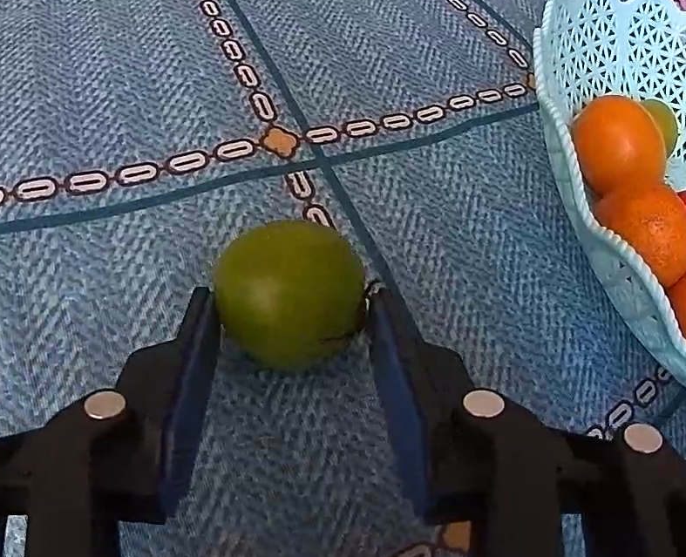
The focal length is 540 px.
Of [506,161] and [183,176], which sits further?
[506,161]

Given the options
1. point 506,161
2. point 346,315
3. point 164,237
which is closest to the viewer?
point 346,315

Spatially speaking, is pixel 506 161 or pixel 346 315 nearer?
pixel 346 315

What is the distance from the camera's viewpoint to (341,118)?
0.185m

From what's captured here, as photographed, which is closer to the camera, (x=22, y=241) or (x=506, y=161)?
(x=22, y=241)

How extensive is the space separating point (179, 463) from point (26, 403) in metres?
0.059

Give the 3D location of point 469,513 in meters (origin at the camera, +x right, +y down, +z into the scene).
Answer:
(0.020, 0.037, 0.077)

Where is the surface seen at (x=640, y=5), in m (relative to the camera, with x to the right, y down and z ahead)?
(0.145, -0.119, 0.201)

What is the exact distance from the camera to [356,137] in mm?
182

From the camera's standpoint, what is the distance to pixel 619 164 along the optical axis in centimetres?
17.0

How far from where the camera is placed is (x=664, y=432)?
0.487 ft

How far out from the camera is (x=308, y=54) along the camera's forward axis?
0.651 ft

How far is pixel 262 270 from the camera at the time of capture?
0.113m

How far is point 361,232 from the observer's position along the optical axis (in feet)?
0.533

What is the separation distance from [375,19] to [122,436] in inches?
8.23

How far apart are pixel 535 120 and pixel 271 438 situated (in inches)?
6.47

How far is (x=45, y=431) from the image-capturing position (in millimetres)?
72

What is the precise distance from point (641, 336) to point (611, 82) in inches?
5.35

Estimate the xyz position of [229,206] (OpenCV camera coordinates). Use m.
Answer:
(-0.033, -0.021, 0.154)

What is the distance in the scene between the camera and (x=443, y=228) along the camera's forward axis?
0.173 m

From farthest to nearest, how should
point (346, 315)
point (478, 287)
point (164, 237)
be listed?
point (478, 287), point (164, 237), point (346, 315)

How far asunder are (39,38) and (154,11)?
5.1 cm

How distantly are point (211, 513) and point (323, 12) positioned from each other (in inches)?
8.07
